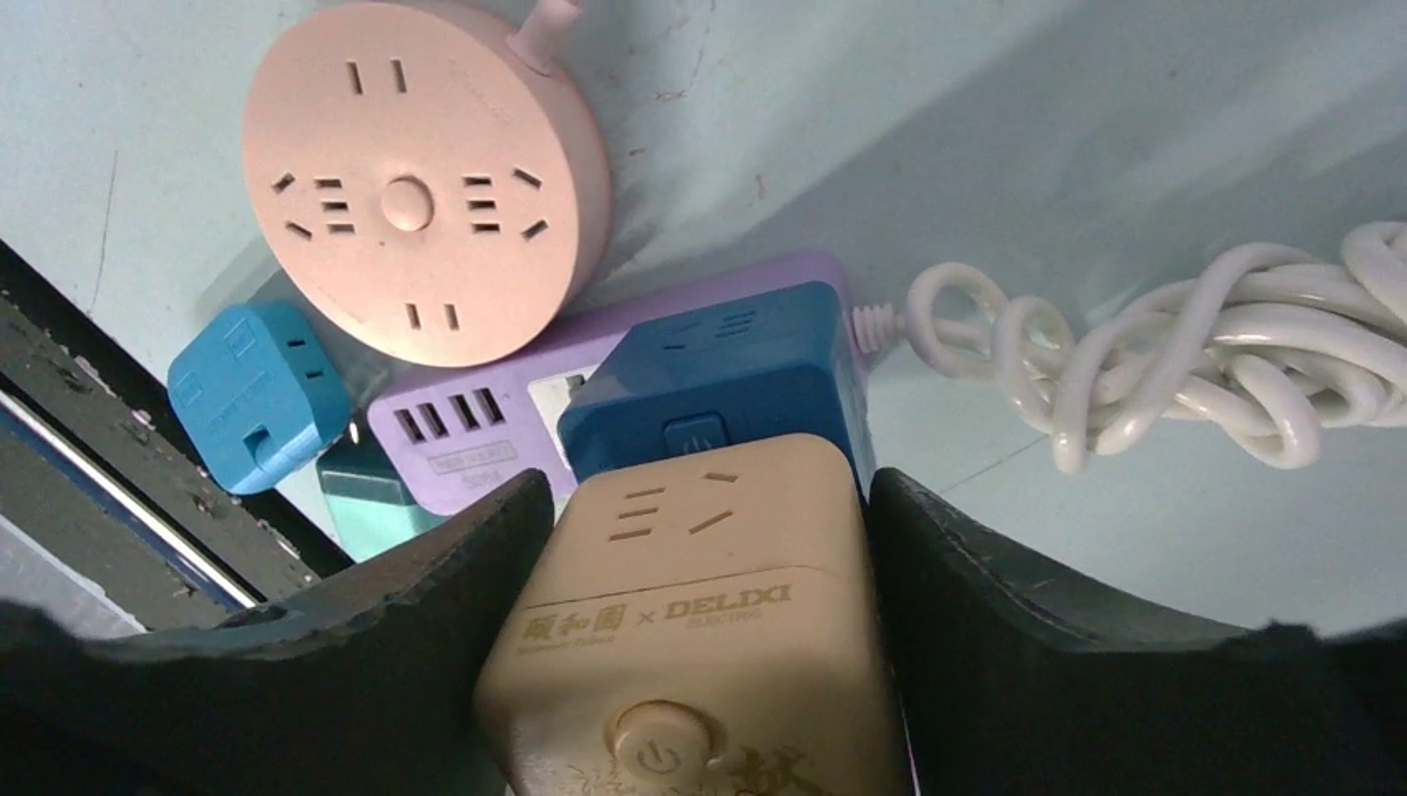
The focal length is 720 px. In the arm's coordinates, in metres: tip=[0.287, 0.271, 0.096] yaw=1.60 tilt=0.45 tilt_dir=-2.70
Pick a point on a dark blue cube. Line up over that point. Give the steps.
Dark blue cube: at (714, 373)
Spot straight below the gripper: (705, 484)
Gap right in the image ~ 0.002 m
Gap up in the image ~ 0.024 m
Image right, in the arm's axes = (cos(yaw), sin(yaw)) = (cos(1.60), sin(1.60)) = (-0.029, 1.000)
Image up, in the arm's axes = (-sin(yaw), cos(yaw)) = (-1.000, -0.029)
Move = gap right * image right + gap up * image up = 0.002 * (-0.029, 1.000) + 0.024 * (-1.000, -0.029) = (-0.024, 0.001) m
Target = tip + move = (0.287, 0.271) + (-0.024, 0.001) = (0.263, 0.272) m
Distance to move = sqrt((-0.024)**2 + 0.001**2) = 0.024 m
Lined up before moving (within 0.02 m)? 0.024 >= 0.02, so no
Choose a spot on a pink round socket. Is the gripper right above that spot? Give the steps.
Pink round socket: at (425, 183)
Spot straight below the gripper: (705, 484)
Gap right in the image ~ -0.089 m
Gap up in the image ~ 0.049 m
Image right, in the arm's axes = (cos(yaw), sin(yaw)) = (cos(1.60), sin(1.60)) = (-0.029, 1.000)
Image up, in the arm's axes = (-sin(yaw), cos(yaw)) = (-1.000, -0.029)
Move = gap right * image right + gap up * image up = -0.089 * (-0.029, 1.000) + 0.049 * (-1.000, -0.029) = (-0.046, -0.090) m
Target = tip + move = (0.287, 0.271) + (-0.046, -0.090) = (0.241, 0.181) m
Distance to move = sqrt((-0.046)**2 + (-0.090)**2) = 0.101 m
Lined up (within 0.02 m)? 0.101 >= 0.02, so no
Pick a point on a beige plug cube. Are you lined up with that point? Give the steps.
Beige plug cube: at (697, 616)
Spot straight below the gripper: (705, 484)
Gap right in the image ~ 0.010 m
Gap up in the image ~ 0.015 m, ignoring height (the point only appears below the landing spot because of the viewpoint)
Image right, in the arm's axes = (cos(yaw), sin(yaw)) = (cos(1.60), sin(1.60)) = (-0.029, 1.000)
Image up, in the arm's axes = (-sin(yaw), cos(yaw)) = (-1.000, -0.029)
Move = gap right * image right + gap up * image up = 0.010 * (-0.029, 1.000) + 0.015 * (-1.000, -0.029) = (-0.015, 0.010) m
Target = tip + move = (0.287, 0.271) + (-0.015, 0.010) = (0.272, 0.281) m
Distance to move = sqrt((-0.015)**2 + 0.010**2) = 0.018 m
Lined up (within 0.02 m)? 0.018 < 0.02, so yes
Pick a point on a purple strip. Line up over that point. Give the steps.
Purple strip: at (481, 415)
Spot straight below the gripper: (705, 484)
Gap right in the image ~ -0.085 m
Gap up in the image ~ -0.024 m, ignoring height (the point only appears above the landing spot because of the viewpoint)
Image right, in the arm's axes = (cos(yaw), sin(yaw)) = (cos(1.60), sin(1.60)) = (-0.029, 1.000)
Image up, in the arm's axes = (-sin(yaw), cos(yaw)) = (-1.000, -0.029)
Move = gap right * image right + gap up * image up = -0.085 * (-0.029, 1.000) + (-0.024) * (-1.000, -0.029) = (0.026, -0.084) m
Target = tip + move = (0.287, 0.271) + (0.026, -0.084) = (0.313, 0.187) m
Distance to move = sqrt(0.026**2 + (-0.084)**2) = 0.088 m
Lined up before moving (within 0.02 m)? 0.088 >= 0.02, so no
